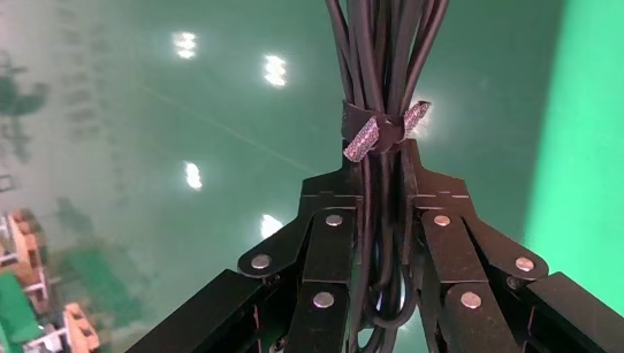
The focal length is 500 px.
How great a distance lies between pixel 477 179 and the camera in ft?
1.550

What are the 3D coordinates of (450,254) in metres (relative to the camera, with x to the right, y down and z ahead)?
(0.030, 0.017, 0.109)

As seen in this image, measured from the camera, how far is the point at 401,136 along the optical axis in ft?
0.474

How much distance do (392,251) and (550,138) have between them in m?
0.310

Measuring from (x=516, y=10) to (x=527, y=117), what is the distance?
0.091 m

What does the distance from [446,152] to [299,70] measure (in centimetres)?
22.3

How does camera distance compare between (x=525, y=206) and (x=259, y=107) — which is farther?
(x=259, y=107)

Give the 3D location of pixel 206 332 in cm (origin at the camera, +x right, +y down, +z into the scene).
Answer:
(-1.8, 2.7, 9.2)

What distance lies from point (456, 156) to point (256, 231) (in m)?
0.410

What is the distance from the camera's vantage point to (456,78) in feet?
1.498

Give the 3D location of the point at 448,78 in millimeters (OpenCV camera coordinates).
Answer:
(130, -93, 464)

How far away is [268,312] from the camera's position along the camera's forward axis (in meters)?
0.107

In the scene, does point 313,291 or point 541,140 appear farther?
point 541,140

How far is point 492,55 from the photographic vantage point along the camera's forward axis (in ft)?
1.391

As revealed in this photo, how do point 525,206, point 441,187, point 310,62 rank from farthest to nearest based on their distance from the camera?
1. point 310,62
2. point 525,206
3. point 441,187

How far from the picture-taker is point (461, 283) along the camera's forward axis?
10.0cm

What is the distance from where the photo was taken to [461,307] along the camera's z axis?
0.304 feet

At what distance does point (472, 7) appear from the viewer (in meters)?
0.425

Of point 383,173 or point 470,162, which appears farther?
point 470,162

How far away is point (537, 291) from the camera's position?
3.84 inches

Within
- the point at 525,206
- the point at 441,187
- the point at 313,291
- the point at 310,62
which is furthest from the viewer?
the point at 310,62

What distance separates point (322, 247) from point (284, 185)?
60.0 centimetres

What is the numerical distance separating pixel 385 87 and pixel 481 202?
36.6cm
